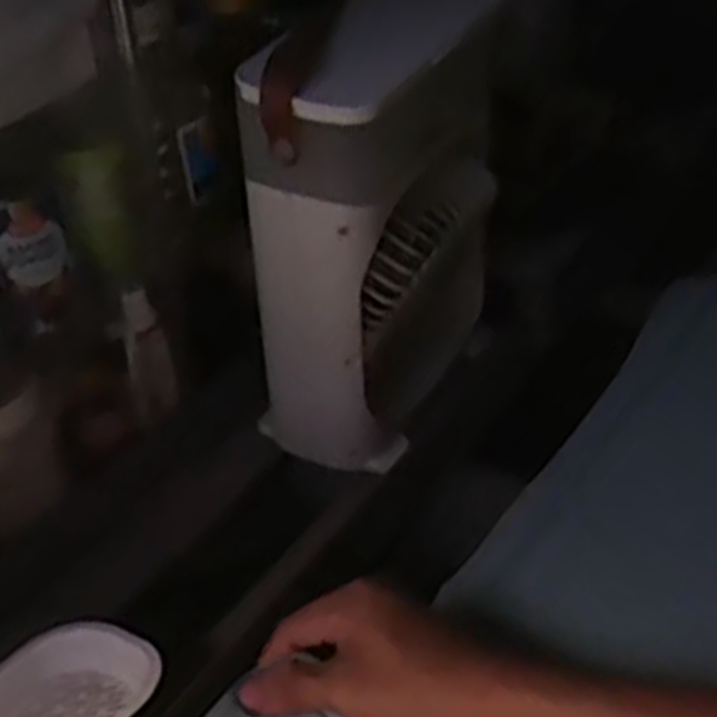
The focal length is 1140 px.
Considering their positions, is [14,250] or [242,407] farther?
[242,407]

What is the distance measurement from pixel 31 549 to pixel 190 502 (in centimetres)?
10.9

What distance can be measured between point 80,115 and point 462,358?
32.4cm

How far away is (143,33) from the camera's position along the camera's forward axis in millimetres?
662

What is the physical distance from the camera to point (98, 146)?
2.108 feet

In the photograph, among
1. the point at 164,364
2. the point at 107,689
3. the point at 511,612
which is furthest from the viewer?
the point at 164,364

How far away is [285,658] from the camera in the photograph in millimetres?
558

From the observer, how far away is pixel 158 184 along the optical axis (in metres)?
0.692

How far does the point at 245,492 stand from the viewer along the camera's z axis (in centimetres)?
76.6

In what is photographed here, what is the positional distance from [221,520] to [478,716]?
29.4 centimetres

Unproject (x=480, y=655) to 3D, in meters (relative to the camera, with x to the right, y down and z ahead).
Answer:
(0.056, 0.136, 0.518)

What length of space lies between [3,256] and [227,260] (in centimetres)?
16.3

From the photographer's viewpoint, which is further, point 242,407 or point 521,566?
point 242,407

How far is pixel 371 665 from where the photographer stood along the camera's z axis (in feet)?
1.720

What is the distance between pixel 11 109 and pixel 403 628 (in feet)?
1.064

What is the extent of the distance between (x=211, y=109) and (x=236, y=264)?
3.93 inches

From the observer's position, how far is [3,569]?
664 mm

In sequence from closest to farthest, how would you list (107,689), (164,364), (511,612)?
(107,689), (511,612), (164,364)

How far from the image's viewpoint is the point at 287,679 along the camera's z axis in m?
0.553

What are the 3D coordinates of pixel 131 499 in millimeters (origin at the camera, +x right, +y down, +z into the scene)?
(-142, 89, 725)

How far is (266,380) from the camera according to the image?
759 mm

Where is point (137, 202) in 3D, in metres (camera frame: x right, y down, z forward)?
(-0.128, -0.090, 0.680)
